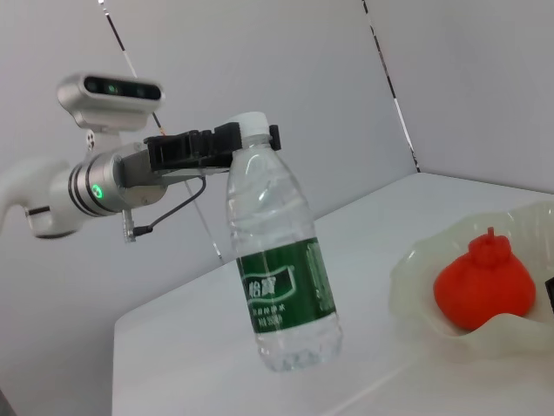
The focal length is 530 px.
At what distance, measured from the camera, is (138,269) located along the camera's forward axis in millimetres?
906

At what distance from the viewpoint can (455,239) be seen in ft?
1.863

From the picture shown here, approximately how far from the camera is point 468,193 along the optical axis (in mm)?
815

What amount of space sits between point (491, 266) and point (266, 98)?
55.4 cm

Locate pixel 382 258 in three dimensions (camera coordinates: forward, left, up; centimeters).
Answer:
(71.3, -14.3, -6.9)

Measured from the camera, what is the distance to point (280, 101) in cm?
92.8

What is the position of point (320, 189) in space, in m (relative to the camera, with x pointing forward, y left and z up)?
(0.980, -0.080, 0.034)

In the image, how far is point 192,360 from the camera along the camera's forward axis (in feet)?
2.125

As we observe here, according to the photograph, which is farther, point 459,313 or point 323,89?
point 323,89

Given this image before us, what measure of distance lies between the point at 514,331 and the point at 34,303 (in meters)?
0.740

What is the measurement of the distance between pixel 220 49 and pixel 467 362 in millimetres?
638

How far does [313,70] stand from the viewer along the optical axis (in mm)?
931

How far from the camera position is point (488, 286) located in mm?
465

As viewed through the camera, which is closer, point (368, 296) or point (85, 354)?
point (368, 296)

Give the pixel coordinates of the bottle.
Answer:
(282, 278)

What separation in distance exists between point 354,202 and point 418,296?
475 millimetres

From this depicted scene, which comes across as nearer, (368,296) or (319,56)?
(368,296)

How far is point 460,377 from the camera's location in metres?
0.438
